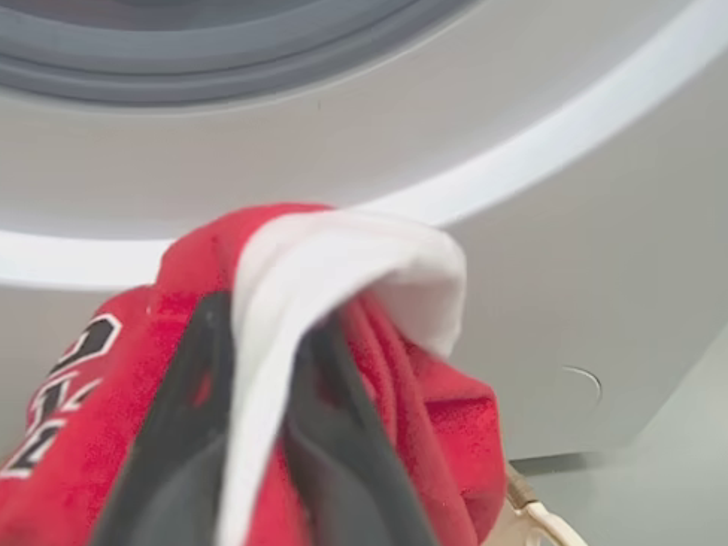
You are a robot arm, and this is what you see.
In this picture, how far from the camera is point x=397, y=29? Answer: The depth of point x=397, y=29 is 23.5 cm.
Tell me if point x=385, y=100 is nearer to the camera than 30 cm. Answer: Yes.
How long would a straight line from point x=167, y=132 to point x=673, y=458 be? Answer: The vector from point x=167, y=132 to point x=673, y=458 has a length of 42.7 cm.
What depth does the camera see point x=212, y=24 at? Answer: From where the picture was taken, point x=212, y=24 is about 22.7 cm away.
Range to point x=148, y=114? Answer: Relative to the camera, point x=148, y=114 sits at a depth of 24.2 cm.
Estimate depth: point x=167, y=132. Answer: Point x=167, y=132 has a depth from the camera of 24.9 cm.
